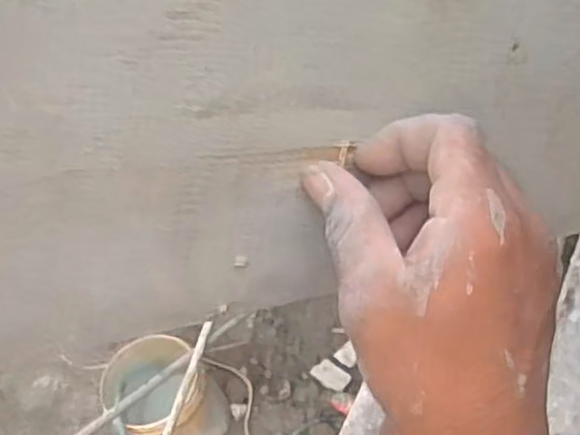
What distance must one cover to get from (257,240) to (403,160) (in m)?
0.069

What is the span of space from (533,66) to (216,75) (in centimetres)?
14.6

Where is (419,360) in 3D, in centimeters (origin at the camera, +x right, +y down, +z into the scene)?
(4.3, 4.7, 23.0)

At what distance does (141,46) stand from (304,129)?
0.069 m

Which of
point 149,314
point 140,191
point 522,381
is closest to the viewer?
point 522,381

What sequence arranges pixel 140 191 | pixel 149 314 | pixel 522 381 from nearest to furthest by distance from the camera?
pixel 522 381, pixel 140 191, pixel 149 314

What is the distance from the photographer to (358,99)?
28.2cm

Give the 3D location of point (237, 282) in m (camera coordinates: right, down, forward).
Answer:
(-0.021, 0.028, 0.306)

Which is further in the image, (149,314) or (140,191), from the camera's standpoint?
(149,314)

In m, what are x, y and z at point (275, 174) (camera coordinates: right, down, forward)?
(-0.004, -0.016, 0.284)

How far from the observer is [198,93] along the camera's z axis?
253 millimetres

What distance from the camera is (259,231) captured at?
0.976 feet

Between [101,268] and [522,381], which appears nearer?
[522,381]

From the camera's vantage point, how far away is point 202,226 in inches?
11.16

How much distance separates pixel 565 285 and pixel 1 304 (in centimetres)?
67.9

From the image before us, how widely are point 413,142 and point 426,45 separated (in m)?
0.039

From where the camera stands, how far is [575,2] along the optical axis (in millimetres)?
304

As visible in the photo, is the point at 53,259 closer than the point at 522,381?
No

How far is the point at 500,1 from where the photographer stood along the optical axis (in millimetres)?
286

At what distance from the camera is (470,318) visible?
8.84 inches

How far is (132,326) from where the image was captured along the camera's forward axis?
0.966ft

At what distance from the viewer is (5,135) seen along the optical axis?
235 millimetres

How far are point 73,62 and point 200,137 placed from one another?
48 millimetres
